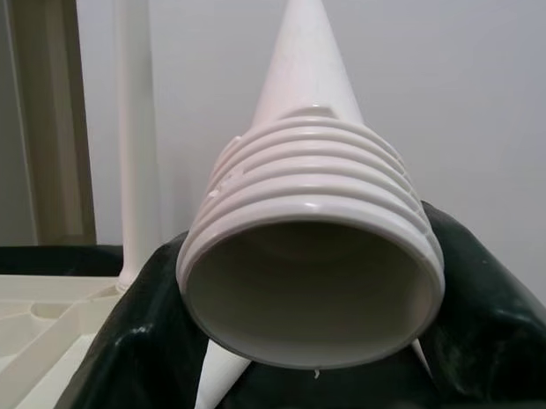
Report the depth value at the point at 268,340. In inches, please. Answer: 2.8 inches.
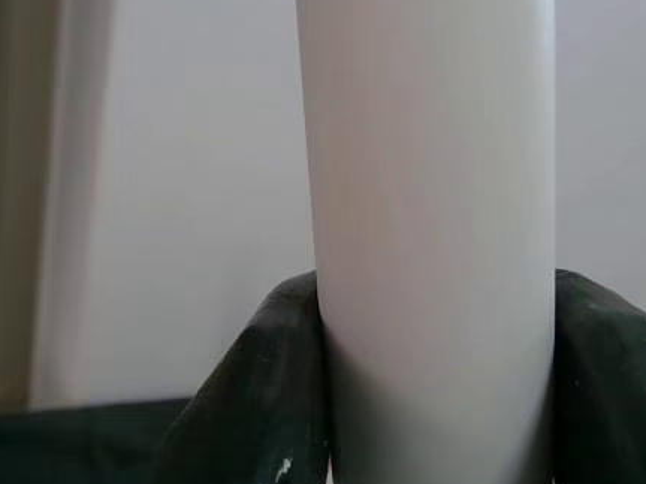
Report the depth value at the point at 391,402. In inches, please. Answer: 2.7 inches.
